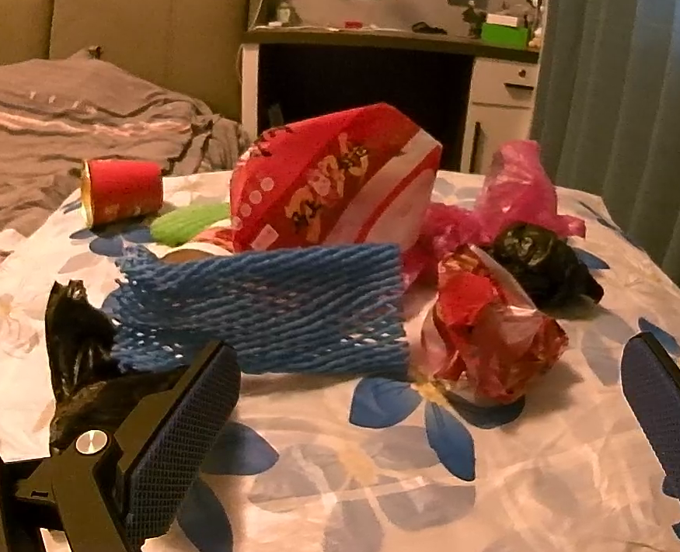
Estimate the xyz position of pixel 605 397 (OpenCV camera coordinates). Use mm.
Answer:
(164, 83, 260)

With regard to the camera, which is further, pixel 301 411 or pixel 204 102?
pixel 204 102

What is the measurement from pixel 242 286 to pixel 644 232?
91.2cm

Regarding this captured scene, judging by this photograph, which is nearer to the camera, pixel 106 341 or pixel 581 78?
pixel 106 341

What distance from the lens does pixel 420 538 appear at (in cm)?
19.2

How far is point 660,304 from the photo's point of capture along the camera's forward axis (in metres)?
0.353

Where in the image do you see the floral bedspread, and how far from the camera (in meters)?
[438, 494], 0.210 meters

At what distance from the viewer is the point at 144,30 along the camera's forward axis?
148.9 cm

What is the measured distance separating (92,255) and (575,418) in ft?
1.333

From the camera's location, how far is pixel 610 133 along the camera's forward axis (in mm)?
943

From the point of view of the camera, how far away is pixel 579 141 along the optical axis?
3.504 ft

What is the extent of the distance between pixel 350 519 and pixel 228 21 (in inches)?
66.40

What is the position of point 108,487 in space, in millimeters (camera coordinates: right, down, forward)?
(-42, 38, 71)

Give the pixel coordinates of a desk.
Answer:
(391,68)

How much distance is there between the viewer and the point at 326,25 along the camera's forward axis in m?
1.745

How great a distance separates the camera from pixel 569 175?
1141 millimetres

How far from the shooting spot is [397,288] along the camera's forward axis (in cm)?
26.0

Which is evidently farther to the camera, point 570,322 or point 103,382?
point 570,322

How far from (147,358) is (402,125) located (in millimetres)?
219
